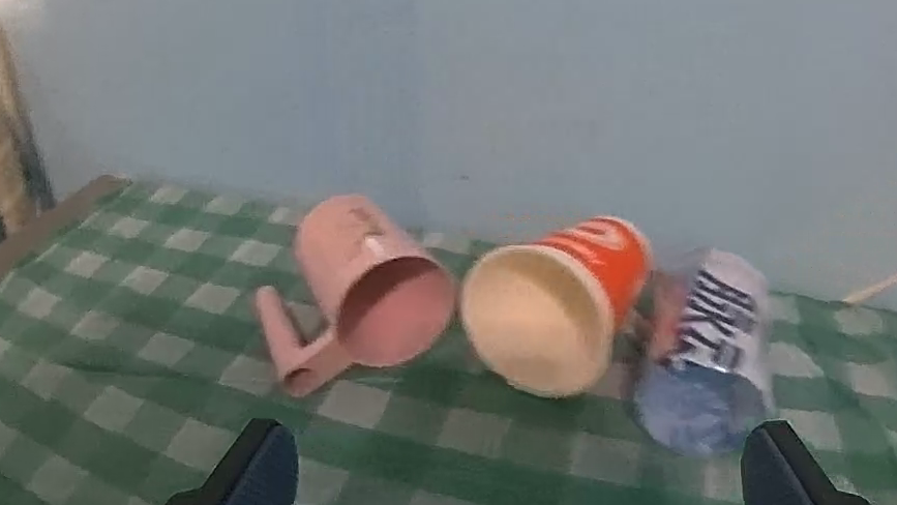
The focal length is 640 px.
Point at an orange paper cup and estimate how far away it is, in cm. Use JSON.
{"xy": [544, 312], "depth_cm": 36.4}
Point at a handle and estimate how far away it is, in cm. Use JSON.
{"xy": [302, 363], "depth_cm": 33.2}
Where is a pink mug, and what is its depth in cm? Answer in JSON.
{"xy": [383, 293], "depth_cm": 37.4}
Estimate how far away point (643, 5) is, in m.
0.374
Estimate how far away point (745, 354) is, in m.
0.290
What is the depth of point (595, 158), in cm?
43.8
